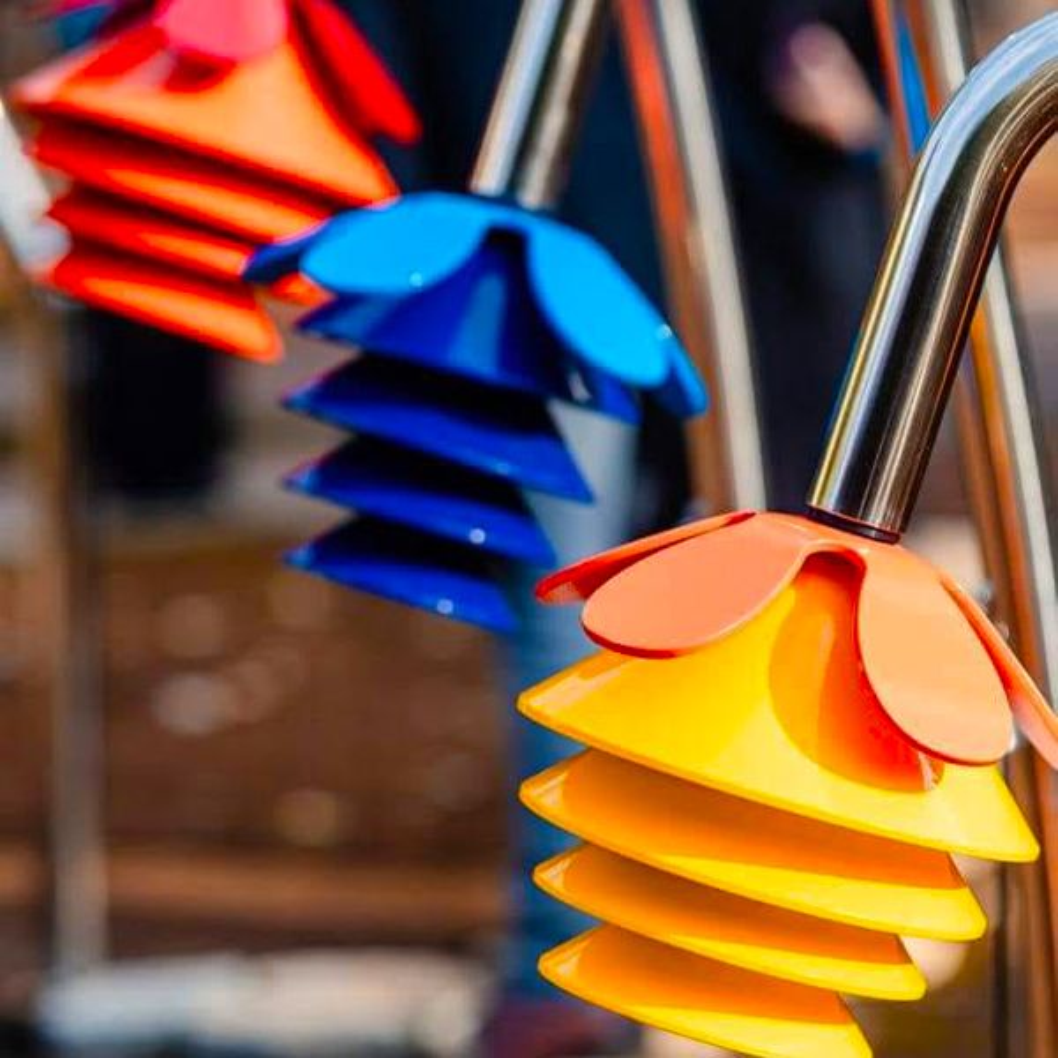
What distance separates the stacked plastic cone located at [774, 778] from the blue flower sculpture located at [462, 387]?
About 1.3 feet.
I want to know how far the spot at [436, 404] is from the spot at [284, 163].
About 0.6 feet.
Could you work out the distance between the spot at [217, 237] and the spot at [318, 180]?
About 0.2 feet.
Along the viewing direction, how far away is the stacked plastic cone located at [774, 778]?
About 4.6 feet.
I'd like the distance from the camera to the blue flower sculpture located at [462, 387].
About 5.7 feet.
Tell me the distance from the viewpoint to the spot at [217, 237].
About 6.1 feet.
